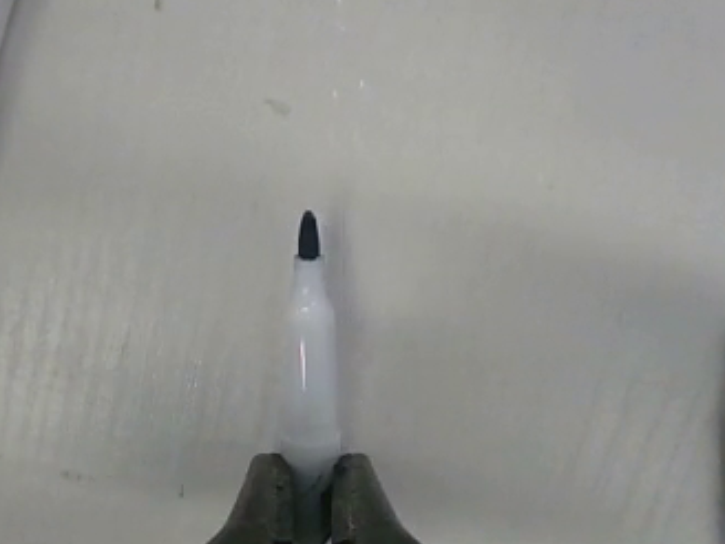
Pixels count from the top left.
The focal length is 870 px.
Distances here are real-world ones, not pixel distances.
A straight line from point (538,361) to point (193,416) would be sixty millimetres long.
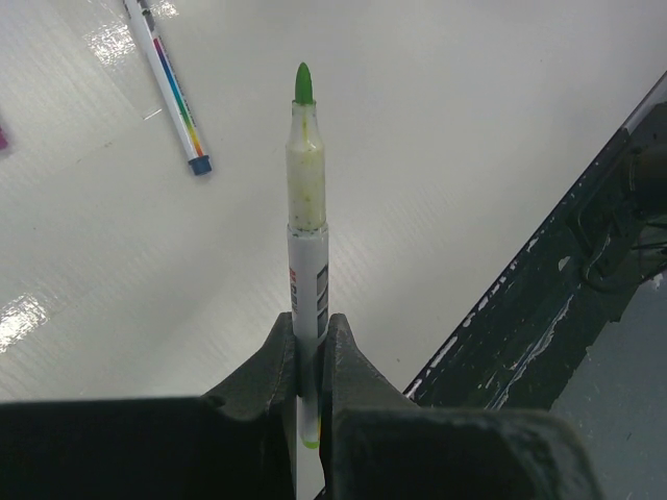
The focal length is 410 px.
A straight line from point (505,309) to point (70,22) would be three hundred ten millimetres long.
